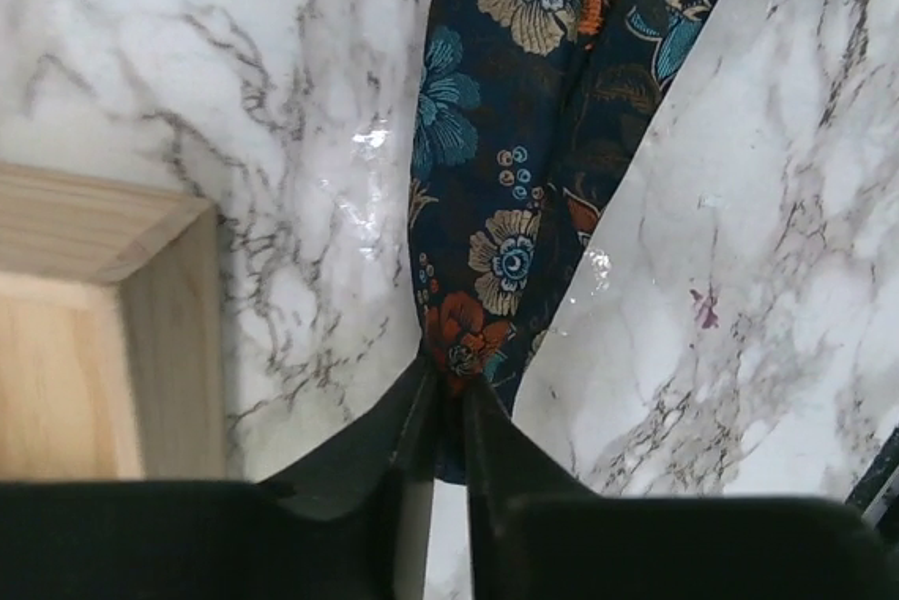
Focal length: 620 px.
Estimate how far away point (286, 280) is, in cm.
17.2
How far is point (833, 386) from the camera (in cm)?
18.8
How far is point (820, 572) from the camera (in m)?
0.031
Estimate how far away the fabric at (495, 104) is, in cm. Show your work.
Actual span ≈ 5.1 cm
Edge pixels: (423, 67), (625, 170)
Span in the image = √((625 − 423)² + (170 − 67)²) = 227 px
Distance = focal length × actual span ÷ span in the image = 620 × 5.1 ÷ 227 = 13.9 cm
